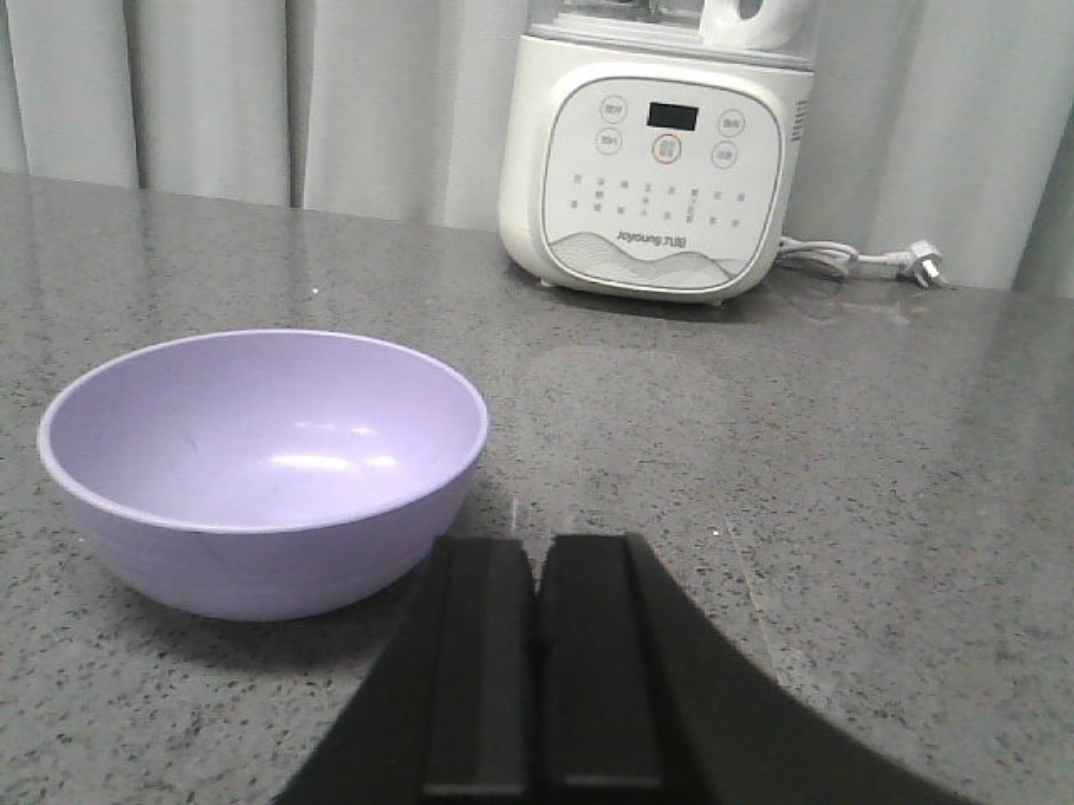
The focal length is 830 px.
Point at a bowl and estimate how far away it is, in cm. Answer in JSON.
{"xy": [252, 473], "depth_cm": 30.6}
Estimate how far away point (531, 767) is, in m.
0.07
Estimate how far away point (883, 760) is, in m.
0.07
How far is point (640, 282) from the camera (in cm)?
55.5
